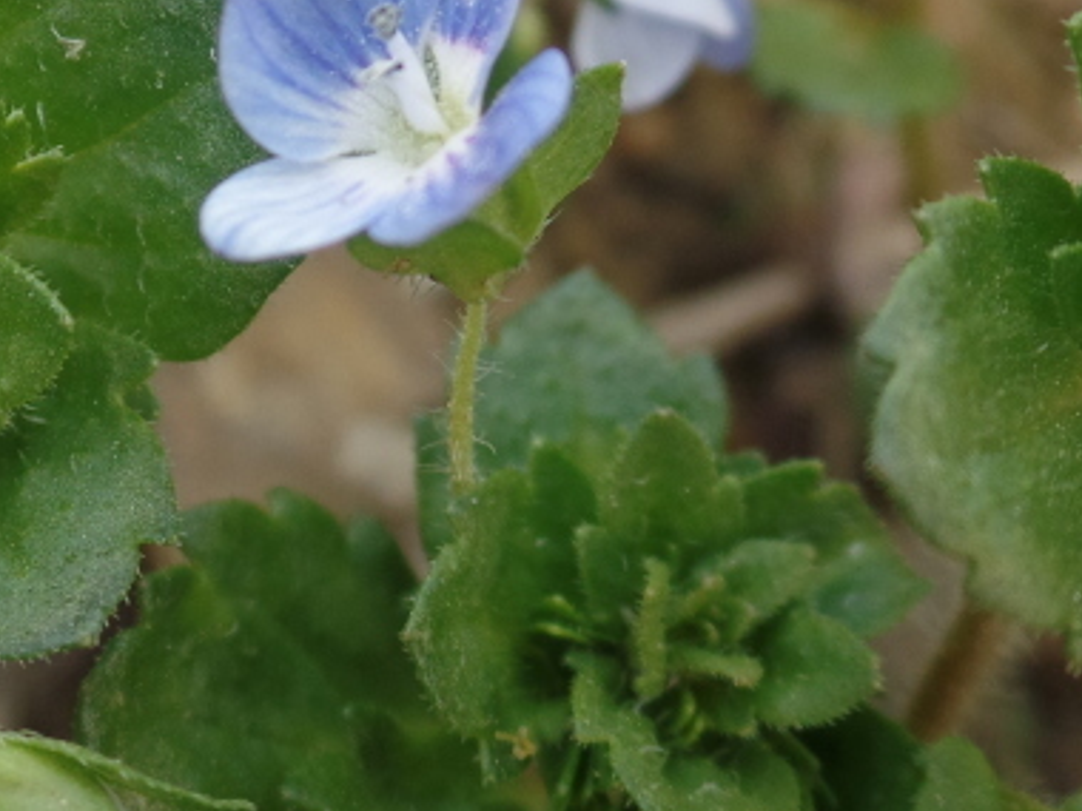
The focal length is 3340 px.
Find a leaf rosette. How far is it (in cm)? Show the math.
Position in the image: (659, 635)
Endpoints: (414, 618), (872, 658)
Apparent size = sqrt((872 - 414)^2 + (658 - 618)^2) = 460 px
Actual size: about 1.2 cm
Depth = focal length * actual size / apparent size = 3340 * 1.2 / 460 = 8.7 cm
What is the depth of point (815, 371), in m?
0.123
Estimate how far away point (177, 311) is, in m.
0.085
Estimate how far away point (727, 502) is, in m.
0.086
